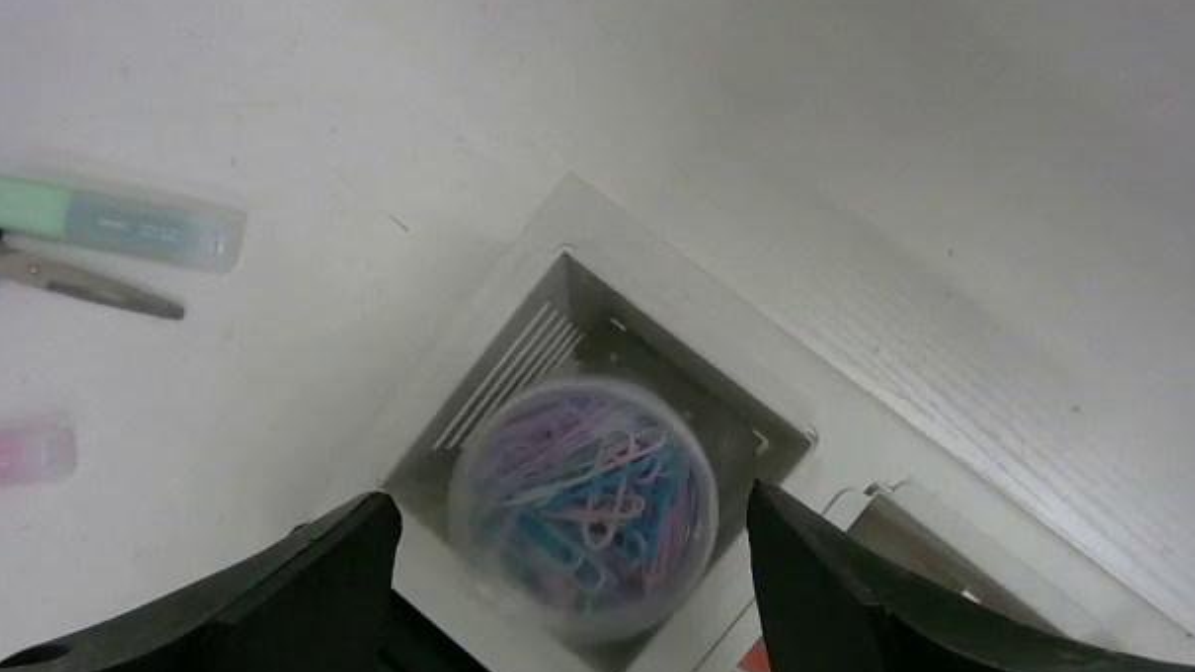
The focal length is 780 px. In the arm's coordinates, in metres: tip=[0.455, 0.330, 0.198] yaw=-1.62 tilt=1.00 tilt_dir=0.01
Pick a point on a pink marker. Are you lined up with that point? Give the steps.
Pink marker: at (26, 453)
Going straight down, the gripper lands at: (627, 501)
Gap right in the image ≈ -0.258 m
Gap up in the image ≈ 0.023 m
Image right, in the arm's axes = (cos(yaw), sin(yaw)) = (cos(-1.62), sin(-1.62)) = (-0.049, -0.999)
Image up, in the arm's axes = (-sin(yaw), cos(yaw)) = (0.999, -0.049)
Move = gap right · image right + gap up · image up = -0.258 · (-0.049, -0.999) + 0.023 · (0.999, -0.049) = (0.036, 0.257) m
Target = tip + move = (0.455, 0.330) + (0.036, 0.257) = (0.491, 0.587) m
Distance to move = √(0.036² + 0.257²) = 0.260 m
Lined up (within 0.02 m)? 0.260 ≥ 0.02, so no
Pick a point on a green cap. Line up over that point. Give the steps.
Green cap: at (8, 202)
Going straight down, the gripper lands at: (627, 501)
Gap right in the image ≈ -0.261 m
Gap up in the image ≈ 0.130 m
Image right, in the arm's axes = (cos(yaw), sin(yaw)) = (cos(-1.62), sin(-1.62)) = (-0.049, -0.999)
Image up, in the arm's axes = (-sin(yaw), cos(yaw)) = (0.999, -0.049)
Move = gap right · image right + gap up · image up = -0.261 · (-0.049, -0.999) + 0.130 · (0.999, -0.049) = (0.143, 0.254) m
Target = tip + move = (0.455, 0.330) + (0.143, 0.254) = (0.598, 0.584) m
Distance to move = √(0.143² + 0.254²) = 0.291 m
Lined up before moving (within 0.02 m)? 0.291 ≥ 0.02, so no
